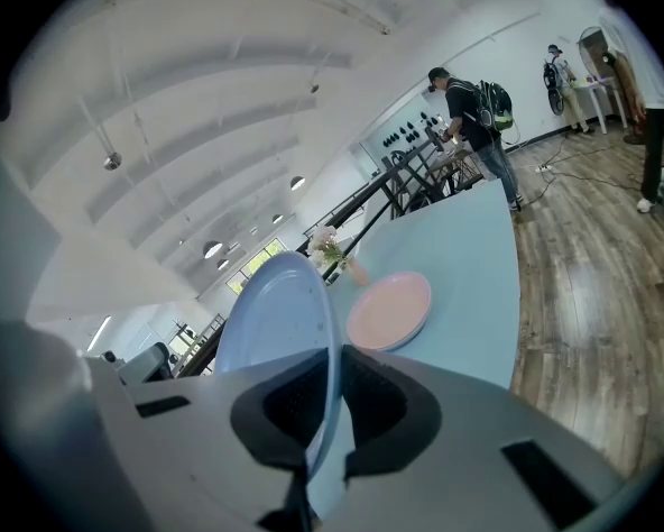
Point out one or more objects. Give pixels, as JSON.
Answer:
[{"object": "plate", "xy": [279, 339]}]

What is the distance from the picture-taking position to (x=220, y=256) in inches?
218.77

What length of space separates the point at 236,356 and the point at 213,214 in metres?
5.869

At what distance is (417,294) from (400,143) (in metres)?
6.382

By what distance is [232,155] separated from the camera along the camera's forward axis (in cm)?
348.0

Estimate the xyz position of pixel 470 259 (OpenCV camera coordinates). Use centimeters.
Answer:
(36.9, -1.7, 37.1)

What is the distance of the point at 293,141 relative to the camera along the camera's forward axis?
4808 millimetres

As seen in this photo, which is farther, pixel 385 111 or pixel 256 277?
pixel 385 111

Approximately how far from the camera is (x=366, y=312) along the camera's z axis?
1.626ft

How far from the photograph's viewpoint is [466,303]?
0.297 m

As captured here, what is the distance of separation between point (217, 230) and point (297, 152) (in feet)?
13.026

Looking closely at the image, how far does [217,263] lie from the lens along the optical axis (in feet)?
18.094

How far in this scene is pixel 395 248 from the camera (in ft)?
2.427

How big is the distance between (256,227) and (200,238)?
202.0 cm

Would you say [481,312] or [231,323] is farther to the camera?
[481,312]

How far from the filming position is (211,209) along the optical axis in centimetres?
437.7

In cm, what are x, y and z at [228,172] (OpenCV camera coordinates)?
(-283.1, -252.8, 384.6)
